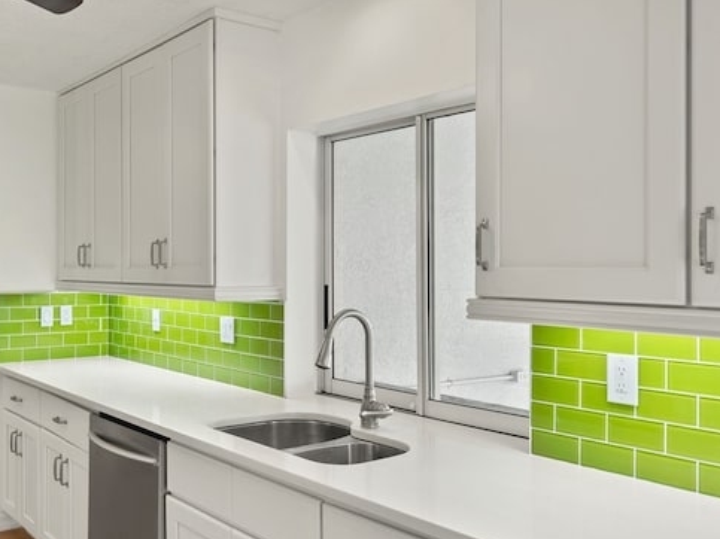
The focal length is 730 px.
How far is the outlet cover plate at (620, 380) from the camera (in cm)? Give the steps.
Opposite edges: (622, 354), (622, 405)
Real size ≈ 13.2 cm
Apparent size = 405 - 354 = 51 px
Distance = focal length · real size / apparent size = 730 · 13.2 / 51 = 188.9 cm
